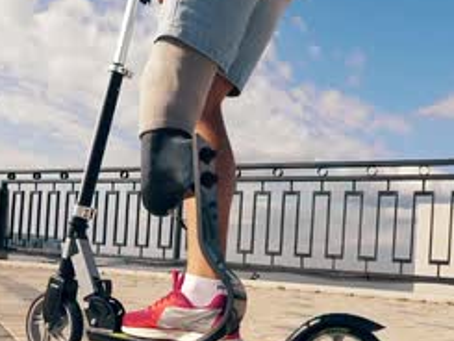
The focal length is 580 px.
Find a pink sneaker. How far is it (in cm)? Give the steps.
Position in the image: (180, 319)
Endpoints: (126, 314), (238, 330)
Size in pixels = √((238 - 126)² + (330 - 314)²) = 113 px
Physical size ≈ 26.0 cm
Distance from the camera = focal length · physical size / size in pixels = 580 · 26.0 / 113 = 133.5 cm
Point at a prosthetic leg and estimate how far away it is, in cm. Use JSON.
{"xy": [219, 267], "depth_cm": 126.5}
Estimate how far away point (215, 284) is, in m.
1.299
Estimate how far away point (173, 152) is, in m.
1.215
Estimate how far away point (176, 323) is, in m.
1.327
